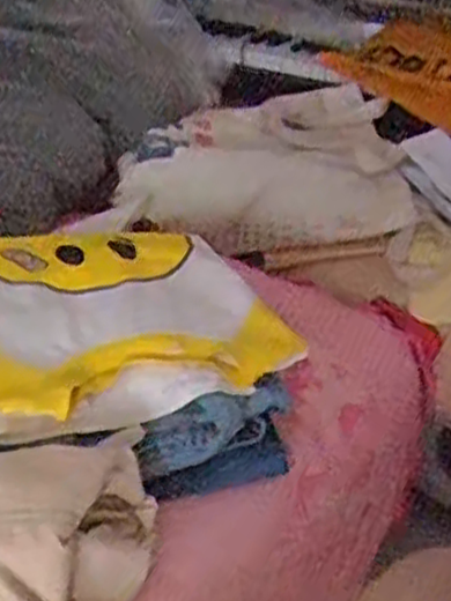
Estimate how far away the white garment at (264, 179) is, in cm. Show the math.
Opposite edges: (112, 204), (403, 153)
Physical span ≈ 35.2 cm
Span in the image = √((403 - 112)² + (204 - 153)²) = 295 px
Focal length ≈ 860 px
Depth = focal length · physical span / span in the image = 860 · 35.2 / 295 = 102.6 cm
